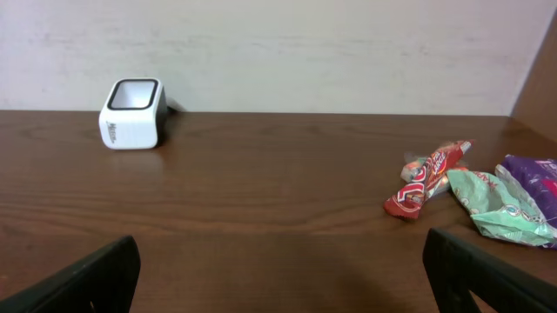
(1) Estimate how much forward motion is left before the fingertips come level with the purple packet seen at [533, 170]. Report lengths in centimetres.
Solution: 24.5 centimetres more.
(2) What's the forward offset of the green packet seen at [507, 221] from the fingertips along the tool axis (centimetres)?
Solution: 17.2 centimetres from the fingertips.
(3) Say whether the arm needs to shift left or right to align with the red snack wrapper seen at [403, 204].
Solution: Going by the photo, right.
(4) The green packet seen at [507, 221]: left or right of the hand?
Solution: Right, I think.
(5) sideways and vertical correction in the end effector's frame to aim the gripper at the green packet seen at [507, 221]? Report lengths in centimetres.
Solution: You'd move 24.6 centimetres right and 11.7 centimetres down.
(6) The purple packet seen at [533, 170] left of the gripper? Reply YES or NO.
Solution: NO
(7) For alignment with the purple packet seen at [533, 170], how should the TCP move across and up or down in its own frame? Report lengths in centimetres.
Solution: It's 32.4 centimetres right and 9.4 centimetres down.
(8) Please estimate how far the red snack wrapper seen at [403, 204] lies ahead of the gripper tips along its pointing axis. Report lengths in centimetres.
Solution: Around 21.0 centimetres forward.
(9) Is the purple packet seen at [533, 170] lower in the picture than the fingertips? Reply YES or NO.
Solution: NO.
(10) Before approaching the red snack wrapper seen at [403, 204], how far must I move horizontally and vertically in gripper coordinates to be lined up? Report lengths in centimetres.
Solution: Shift 15.0 centimetres right and 12.2 centimetres down.
